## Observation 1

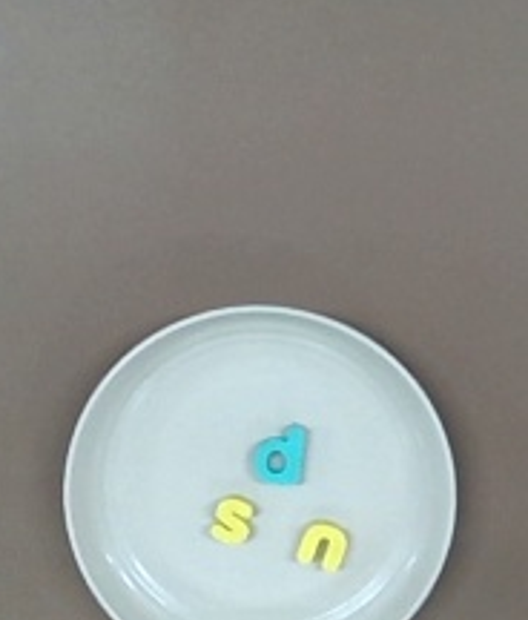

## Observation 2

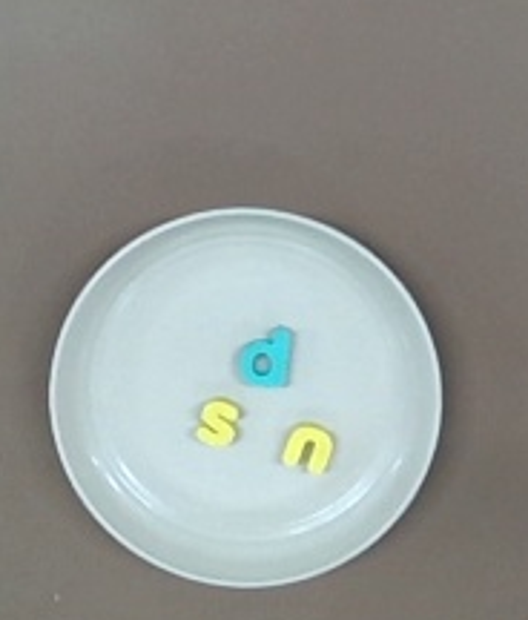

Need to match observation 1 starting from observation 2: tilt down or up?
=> Up.
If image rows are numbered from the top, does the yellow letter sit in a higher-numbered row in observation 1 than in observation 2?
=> Yes.
